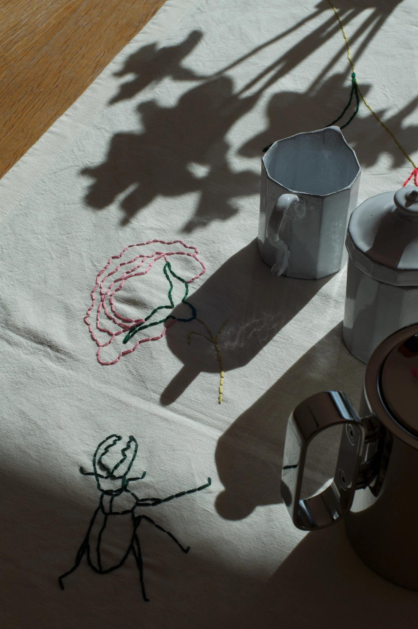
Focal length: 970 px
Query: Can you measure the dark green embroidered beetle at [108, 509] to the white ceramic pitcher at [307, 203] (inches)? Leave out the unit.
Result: 11.1
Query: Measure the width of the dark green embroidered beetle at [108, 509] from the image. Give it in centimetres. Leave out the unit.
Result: 10.0
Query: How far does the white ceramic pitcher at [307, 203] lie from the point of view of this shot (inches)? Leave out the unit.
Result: 30.2
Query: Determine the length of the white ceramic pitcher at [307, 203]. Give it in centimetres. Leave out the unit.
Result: 12.5
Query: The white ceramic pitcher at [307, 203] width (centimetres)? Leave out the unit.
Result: 7.8
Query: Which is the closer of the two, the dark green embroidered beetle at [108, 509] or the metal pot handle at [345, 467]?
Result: metal pot handle
